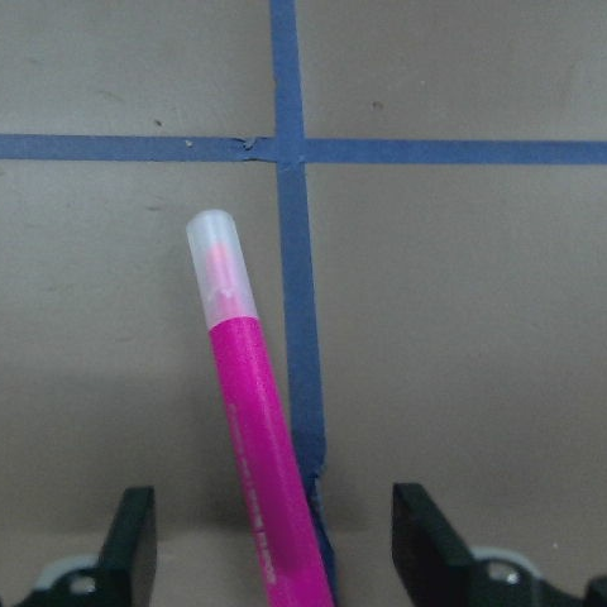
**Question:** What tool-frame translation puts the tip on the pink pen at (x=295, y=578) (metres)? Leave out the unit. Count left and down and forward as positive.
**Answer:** -0.005, 0.009, -0.015

